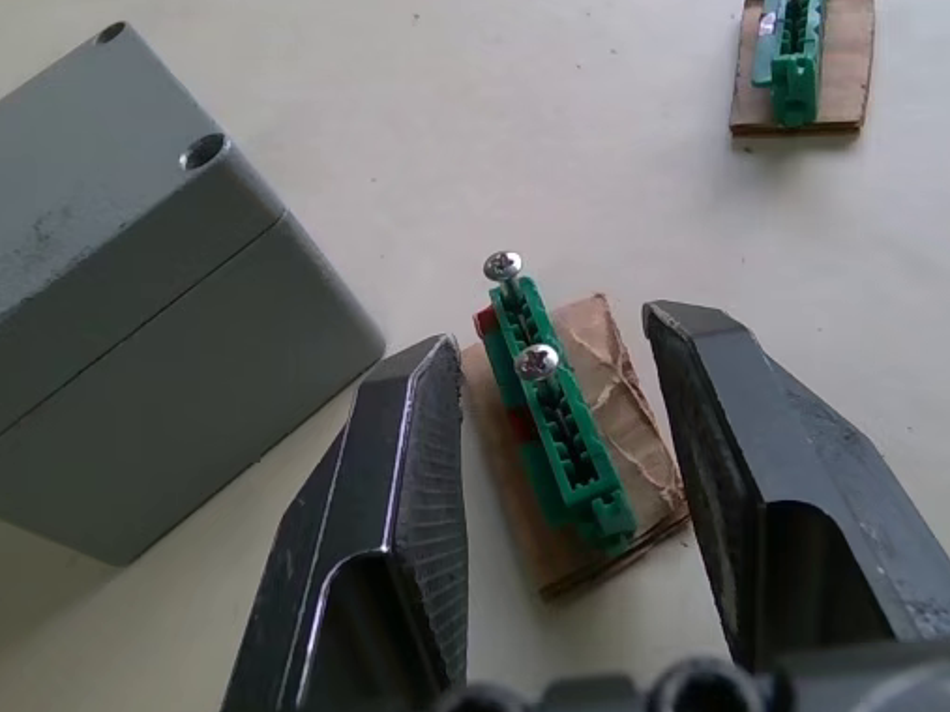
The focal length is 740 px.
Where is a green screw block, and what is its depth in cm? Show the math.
Position in the image: (564, 454)
Opposite edges: (492, 289), (604, 549)
Apparent span = √((604 − 492)² + (549 − 289)²) = 283 px
Actual span ≈ 4.2 cm
Distance = focal length × actual span / apparent span = 740 × 4.2 / 283 = 11.0 cm
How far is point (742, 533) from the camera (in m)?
0.066
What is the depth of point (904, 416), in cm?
10.7
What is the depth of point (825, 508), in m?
0.062
